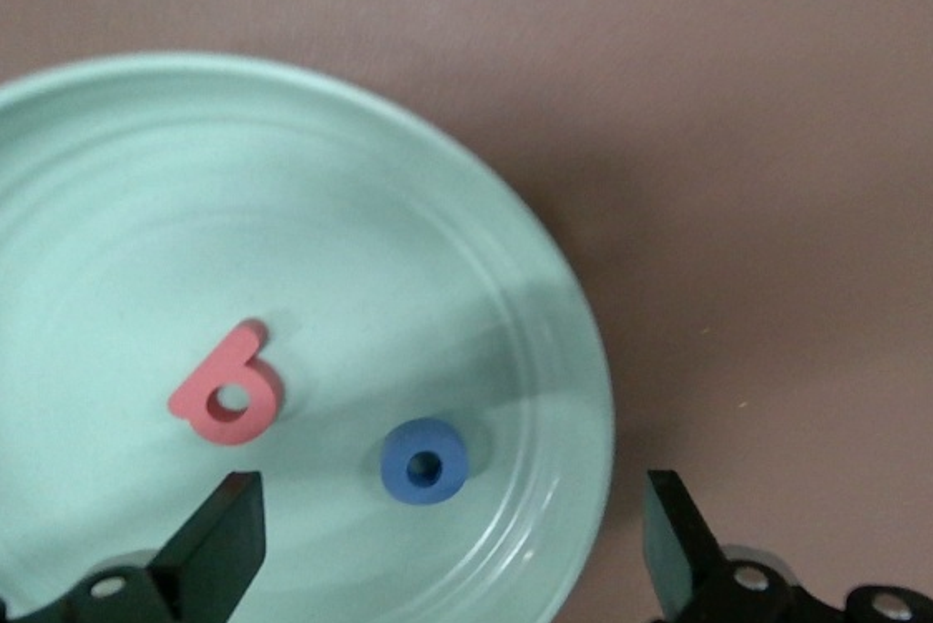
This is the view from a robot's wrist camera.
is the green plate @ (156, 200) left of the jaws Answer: yes
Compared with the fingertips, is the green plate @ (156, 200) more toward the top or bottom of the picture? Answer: top
